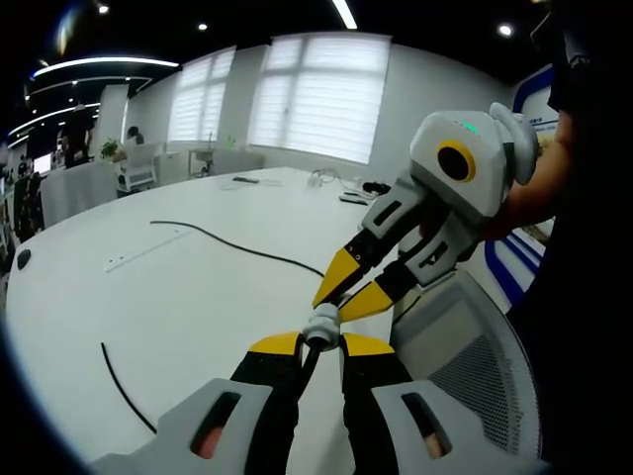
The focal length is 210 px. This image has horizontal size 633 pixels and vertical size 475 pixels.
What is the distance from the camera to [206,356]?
230mm

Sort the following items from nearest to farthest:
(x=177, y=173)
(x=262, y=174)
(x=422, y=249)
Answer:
1. (x=422, y=249)
2. (x=262, y=174)
3. (x=177, y=173)

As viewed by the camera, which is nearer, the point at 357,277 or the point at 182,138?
the point at 357,277

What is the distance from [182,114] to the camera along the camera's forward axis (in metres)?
3.057

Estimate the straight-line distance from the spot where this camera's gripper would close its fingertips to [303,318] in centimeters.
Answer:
24.8

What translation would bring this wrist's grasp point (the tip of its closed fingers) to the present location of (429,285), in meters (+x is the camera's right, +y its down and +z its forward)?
(0.072, -0.027, 0.011)

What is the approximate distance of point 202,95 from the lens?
9.082ft

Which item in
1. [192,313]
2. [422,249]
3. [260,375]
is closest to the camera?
[260,375]

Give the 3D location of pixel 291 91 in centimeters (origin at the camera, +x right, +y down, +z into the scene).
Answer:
(-38.3, -197.9, 227.8)

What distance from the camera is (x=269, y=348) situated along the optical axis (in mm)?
84

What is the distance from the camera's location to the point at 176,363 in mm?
200

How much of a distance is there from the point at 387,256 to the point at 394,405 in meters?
0.600

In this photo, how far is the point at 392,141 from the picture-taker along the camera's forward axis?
6.731 feet

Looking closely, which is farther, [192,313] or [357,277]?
[192,313]

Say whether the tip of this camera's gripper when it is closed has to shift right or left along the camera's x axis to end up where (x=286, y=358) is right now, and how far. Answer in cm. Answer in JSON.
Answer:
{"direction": "left", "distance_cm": 1.8}

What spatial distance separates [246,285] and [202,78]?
14.567 ft

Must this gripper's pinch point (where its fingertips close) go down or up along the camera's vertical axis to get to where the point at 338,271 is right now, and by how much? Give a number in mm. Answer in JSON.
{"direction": "up", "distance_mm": 35}

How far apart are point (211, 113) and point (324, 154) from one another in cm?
231.4

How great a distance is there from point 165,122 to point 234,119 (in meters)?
2.460

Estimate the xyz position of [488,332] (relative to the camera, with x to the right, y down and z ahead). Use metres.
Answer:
(0.210, 0.117, 0.178)

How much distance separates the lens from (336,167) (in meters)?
2.397

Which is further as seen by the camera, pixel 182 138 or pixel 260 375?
pixel 182 138

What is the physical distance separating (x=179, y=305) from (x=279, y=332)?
0.612 feet

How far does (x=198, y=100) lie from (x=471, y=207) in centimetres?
448.3

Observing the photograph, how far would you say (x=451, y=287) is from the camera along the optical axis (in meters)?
0.279

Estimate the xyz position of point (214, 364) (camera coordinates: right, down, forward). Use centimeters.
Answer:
(-14.6, 17.2, 22.4)

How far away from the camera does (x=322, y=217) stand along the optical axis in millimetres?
856
